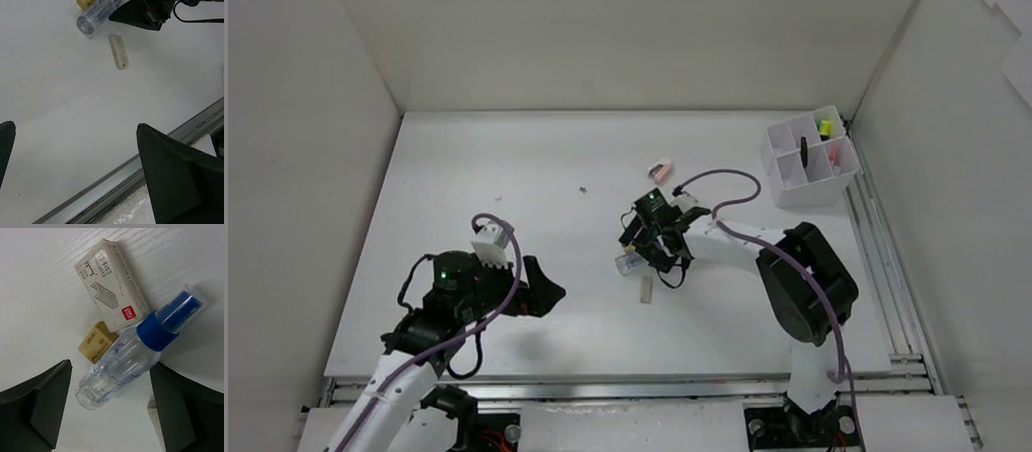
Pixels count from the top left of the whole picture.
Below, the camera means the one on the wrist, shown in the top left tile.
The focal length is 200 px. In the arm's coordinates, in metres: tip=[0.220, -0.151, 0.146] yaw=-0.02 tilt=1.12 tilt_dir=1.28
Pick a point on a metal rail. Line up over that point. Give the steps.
Metal rail: pixel (185, 130)
Spot straight below the gripper: (28, 130)
Error right in the image: about 0.324 m
Error up in the image: about 0.006 m
Image right, in the arm's axes = (cos(yaw), sin(yaw)) = (cos(-0.02), sin(-0.02)) = (1.000, -0.020)
Image up, in the arm's axes = (-sin(yaw), cos(yaw)) = (0.020, 1.000)
Move = error right * image right + error up * image up = 0.324 * (1.000, -0.020) + 0.006 * (0.020, 1.000) = (0.324, 0.000) m
New position = tip + move = (0.220, -0.151) + (0.324, 0.000) = (0.544, -0.151) m
Distance to move = sqrt(0.324^2 + 0.000^2) = 0.324 m
Lined up before the move (within 0.02 m)? 0.324 >= 0.02, so no
